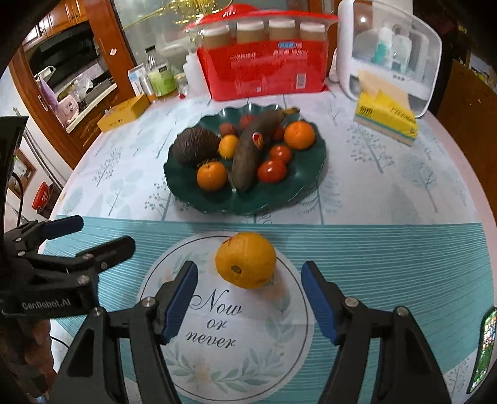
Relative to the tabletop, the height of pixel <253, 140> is 42 millimeters.
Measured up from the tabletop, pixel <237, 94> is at 16 millimeters.
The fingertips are 69 millimeters off the tabletop.
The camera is 198 millimeters above the tabletop.
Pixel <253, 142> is 40 millimeters above the tabletop.
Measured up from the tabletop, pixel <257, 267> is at 43 millimeters.
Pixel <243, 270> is 42 millimeters above the tabletop.
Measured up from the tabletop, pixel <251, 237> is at 46 millimeters.
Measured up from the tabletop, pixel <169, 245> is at 0 millimeters.
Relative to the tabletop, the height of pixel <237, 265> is 43 millimeters.
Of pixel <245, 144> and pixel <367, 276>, pixel <245, 144> is higher.
